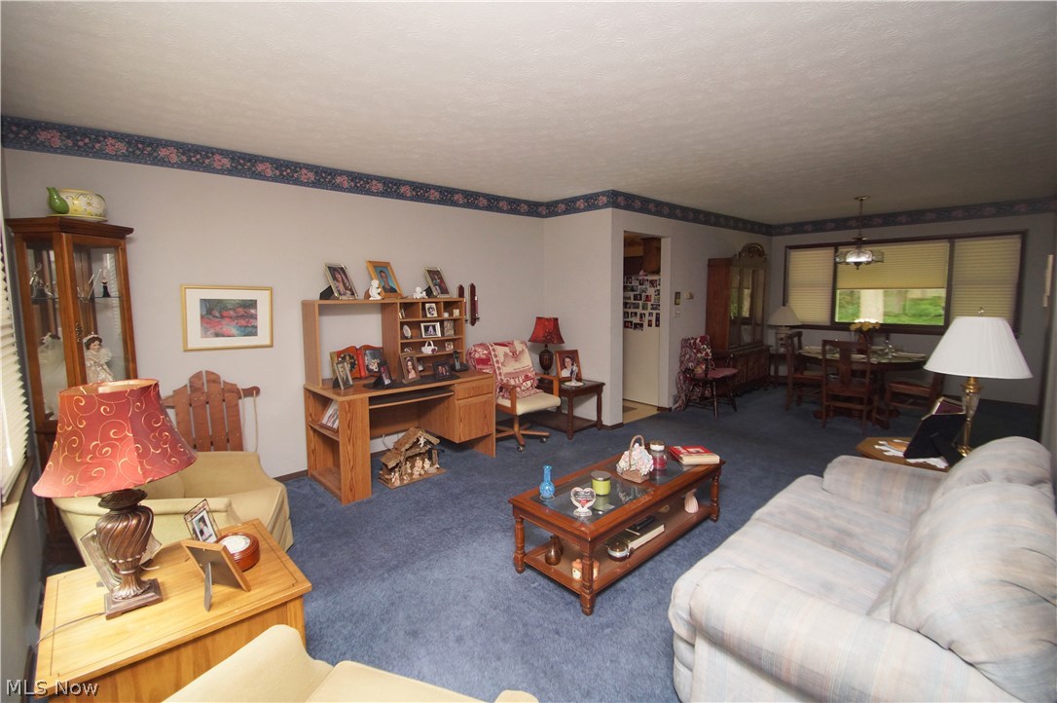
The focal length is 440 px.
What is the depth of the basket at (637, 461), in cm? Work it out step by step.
Opposite edges: (644, 438), (620, 476)
Real span ~ 26.1 cm
Span in the image = sqrt((644 - 620)**2 + (476 - 438)**2) = 45 px
Distance = focal length * real span / span in the image = 440 * 26.1 / 45 = 255.2 cm
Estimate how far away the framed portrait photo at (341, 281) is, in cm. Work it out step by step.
Opposite edges: (332, 263), (347, 299)
Real span ~ 31.0 cm
Span in the image = sqrt((347 - 332)**2 + (299 - 263)**2) = 39 px
Distance = focal length * real span / span in the image = 440 * 31.0 / 39 = 349.7 cm
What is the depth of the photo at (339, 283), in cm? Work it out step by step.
Opposite edges: (332, 263), (347, 299)
Real span ~ 31.0 cm
Span in the image = sqrt((347 - 332)**2 + (299 - 263)**2) = 39 px
Distance = focal length * real span / span in the image = 440 * 31.0 / 39 = 349.7 cm
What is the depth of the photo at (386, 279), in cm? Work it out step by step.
Opposite edges: (376, 260), (391, 297)
Real span ~ 34.1 cm
Span in the image = sqrt((391 - 376)**2 + (297 - 260)**2) = 40 px
Distance = focal length * real span / span in the image = 440 * 34.1 / 40 = 375.1 cm
